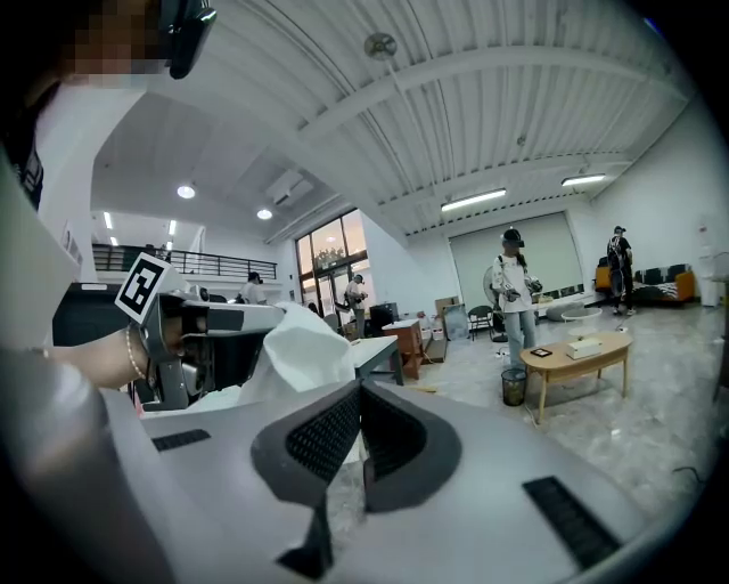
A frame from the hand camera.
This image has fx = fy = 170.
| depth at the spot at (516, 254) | 146 centimetres. |
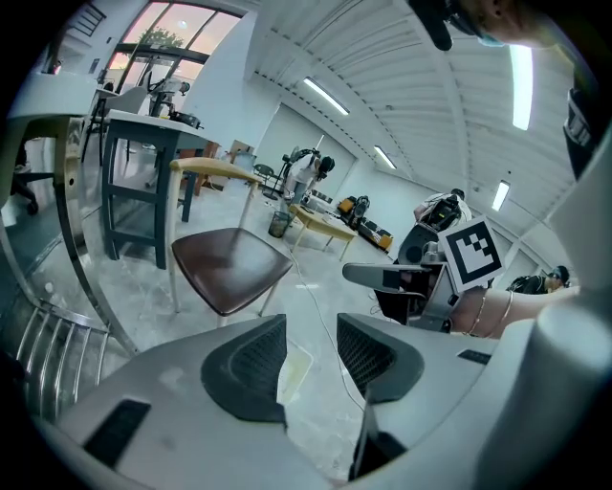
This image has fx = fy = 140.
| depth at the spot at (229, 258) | 46 centimetres. |
